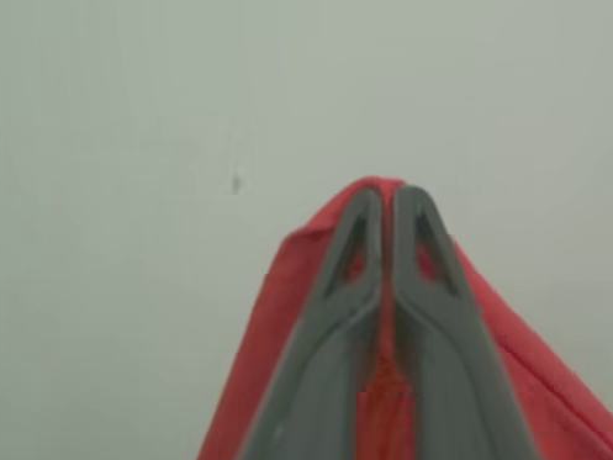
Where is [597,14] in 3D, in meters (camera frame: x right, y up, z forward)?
(0.218, 0.161, 0.415)

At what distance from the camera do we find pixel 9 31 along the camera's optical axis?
13.18 inches

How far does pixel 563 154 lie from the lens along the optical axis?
0.44 metres

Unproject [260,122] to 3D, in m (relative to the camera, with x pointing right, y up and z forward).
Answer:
(-0.027, 0.068, 0.381)

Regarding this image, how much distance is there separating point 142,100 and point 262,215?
4.01 inches

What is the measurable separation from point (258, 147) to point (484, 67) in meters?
0.17

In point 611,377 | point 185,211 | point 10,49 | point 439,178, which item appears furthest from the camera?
point 611,377

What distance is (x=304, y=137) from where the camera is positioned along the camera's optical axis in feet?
1.28

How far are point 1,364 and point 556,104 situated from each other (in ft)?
1.35

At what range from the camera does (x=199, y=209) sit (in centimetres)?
38.7

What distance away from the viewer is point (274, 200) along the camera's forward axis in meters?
0.40

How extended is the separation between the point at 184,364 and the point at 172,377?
1.2 cm

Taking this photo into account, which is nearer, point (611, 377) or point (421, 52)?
point (421, 52)

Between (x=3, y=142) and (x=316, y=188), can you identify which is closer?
(x=3, y=142)

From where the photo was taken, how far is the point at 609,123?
17.67 inches

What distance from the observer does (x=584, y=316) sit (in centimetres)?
49.5

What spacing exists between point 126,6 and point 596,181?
367 millimetres

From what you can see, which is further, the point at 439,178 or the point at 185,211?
the point at 439,178

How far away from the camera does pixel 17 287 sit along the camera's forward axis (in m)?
0.38

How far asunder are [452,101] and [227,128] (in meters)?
0.16

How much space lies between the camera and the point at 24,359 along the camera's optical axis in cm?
38.8

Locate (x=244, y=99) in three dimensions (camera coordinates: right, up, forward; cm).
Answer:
(-3.7, 8.2, 37.5)

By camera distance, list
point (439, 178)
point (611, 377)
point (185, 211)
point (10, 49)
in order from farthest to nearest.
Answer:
point (611, 377) → point (439, 178) → point (185, 211) → point (10, 49)
